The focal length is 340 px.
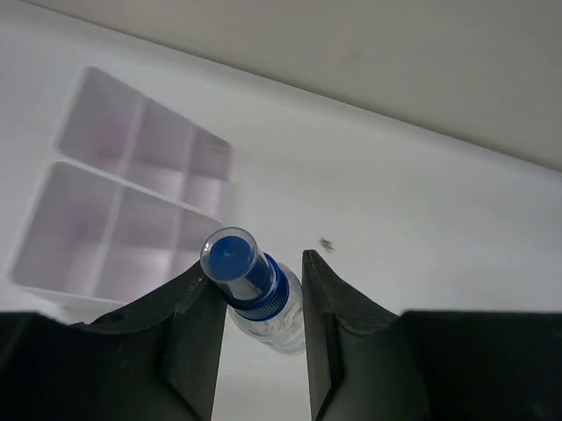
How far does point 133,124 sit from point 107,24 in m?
0.236

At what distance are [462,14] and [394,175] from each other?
0.752ft

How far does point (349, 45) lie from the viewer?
471 mm

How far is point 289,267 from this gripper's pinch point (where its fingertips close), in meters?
0.283

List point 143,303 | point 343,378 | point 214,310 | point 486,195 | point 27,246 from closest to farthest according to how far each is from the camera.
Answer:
1. point 343,378
2. point 143,303
3. point 214,310
4. point 27,246
5. point 486,195

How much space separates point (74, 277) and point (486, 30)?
1.858 ft

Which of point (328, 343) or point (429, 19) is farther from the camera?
point (429, 19)

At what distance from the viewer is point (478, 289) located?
514mm

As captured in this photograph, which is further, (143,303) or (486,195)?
(486,195)

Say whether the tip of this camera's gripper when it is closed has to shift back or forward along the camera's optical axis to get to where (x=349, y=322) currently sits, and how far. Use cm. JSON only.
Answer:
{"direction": "back", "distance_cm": 7.8}

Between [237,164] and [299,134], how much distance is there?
0.375 feet

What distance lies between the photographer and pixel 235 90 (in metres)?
0.507

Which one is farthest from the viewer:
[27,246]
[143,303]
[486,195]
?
[486,195]

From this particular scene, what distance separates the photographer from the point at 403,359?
3.9cm

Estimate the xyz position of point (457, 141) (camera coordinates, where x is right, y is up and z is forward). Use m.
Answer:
(0.335, 0.138, 0.634)

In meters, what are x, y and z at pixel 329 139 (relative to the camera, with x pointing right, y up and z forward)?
(0.081, 0.119, 0.531)

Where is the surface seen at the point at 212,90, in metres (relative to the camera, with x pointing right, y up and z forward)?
(-0.094, 0.180, 0.493)

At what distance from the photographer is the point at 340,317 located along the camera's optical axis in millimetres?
76

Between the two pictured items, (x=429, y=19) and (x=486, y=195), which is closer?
(x=429, y=19)

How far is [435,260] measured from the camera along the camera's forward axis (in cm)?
50.9

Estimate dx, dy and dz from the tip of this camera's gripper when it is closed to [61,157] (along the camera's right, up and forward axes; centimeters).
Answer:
(-16.0, 6.2, 11.1)

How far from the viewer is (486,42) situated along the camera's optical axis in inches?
17.83

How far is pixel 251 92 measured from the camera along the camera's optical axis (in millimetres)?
515

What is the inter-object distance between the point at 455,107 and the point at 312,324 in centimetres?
58.6

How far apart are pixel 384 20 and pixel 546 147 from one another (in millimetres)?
450

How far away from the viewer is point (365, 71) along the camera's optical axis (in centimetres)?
51.1

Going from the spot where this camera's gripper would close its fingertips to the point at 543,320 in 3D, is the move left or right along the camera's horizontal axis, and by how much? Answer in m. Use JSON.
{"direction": "right", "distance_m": 0.032}
